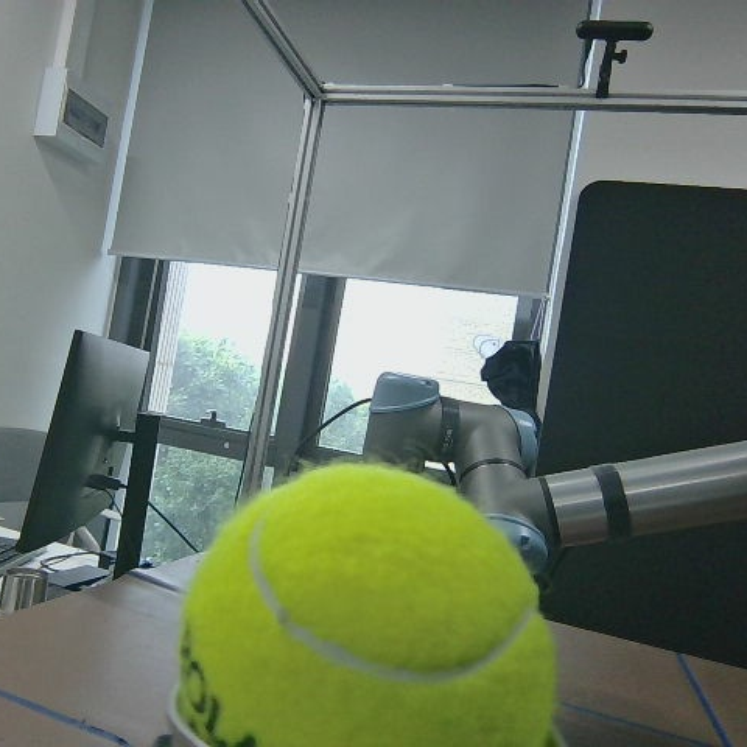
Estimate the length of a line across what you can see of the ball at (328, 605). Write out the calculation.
Real span ≈ 7.4 cm
Endpoints: (184, 605), (536, 605)
Span in the image = 536 − 184 = 352 px
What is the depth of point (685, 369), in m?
2.10
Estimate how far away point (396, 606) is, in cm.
13.7
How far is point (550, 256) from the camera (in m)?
2.44
